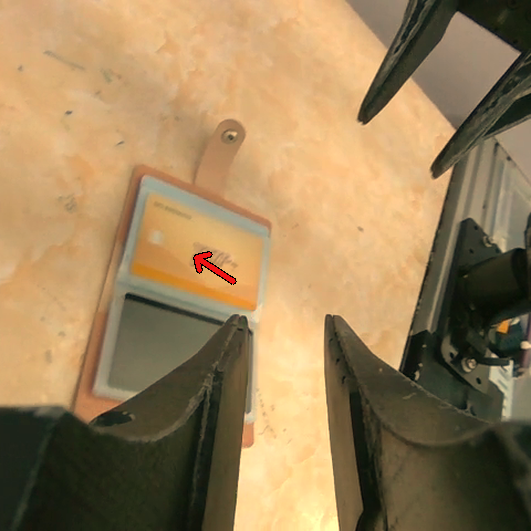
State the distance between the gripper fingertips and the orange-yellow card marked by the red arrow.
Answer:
15.7 centimetres
